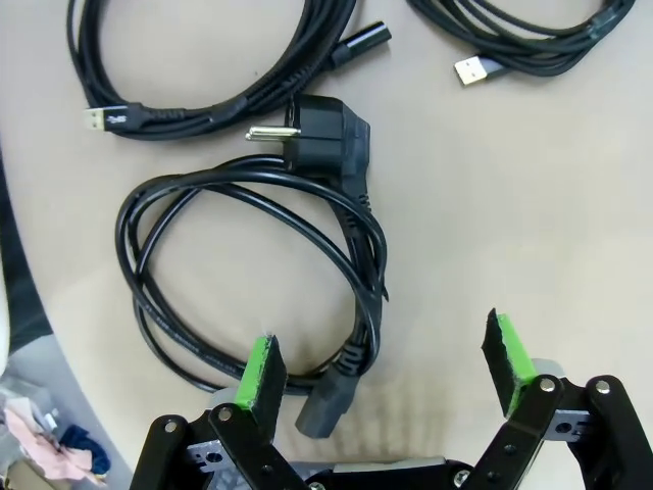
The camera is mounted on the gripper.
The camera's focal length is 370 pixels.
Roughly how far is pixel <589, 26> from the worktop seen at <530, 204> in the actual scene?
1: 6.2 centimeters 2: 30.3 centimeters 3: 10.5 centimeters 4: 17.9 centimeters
3
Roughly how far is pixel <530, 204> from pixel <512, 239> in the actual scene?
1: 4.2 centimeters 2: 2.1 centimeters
2
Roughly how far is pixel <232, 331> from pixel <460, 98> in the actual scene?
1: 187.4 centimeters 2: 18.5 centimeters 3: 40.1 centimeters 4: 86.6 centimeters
2
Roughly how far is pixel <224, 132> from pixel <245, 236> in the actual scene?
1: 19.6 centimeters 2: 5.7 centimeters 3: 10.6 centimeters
2
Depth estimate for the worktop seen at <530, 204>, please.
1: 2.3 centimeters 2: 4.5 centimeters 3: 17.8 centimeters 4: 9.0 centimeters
3
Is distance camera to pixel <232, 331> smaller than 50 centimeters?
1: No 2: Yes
2
